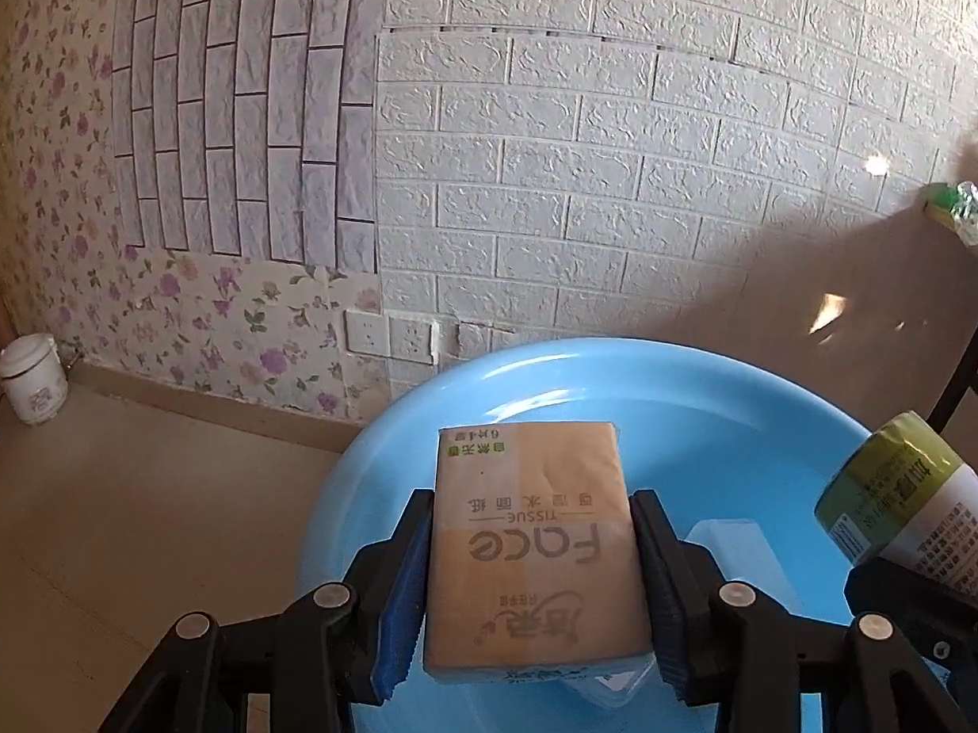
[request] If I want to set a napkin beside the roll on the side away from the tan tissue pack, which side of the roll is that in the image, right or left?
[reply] Right.
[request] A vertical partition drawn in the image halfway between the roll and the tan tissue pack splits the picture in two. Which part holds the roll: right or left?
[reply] Right.
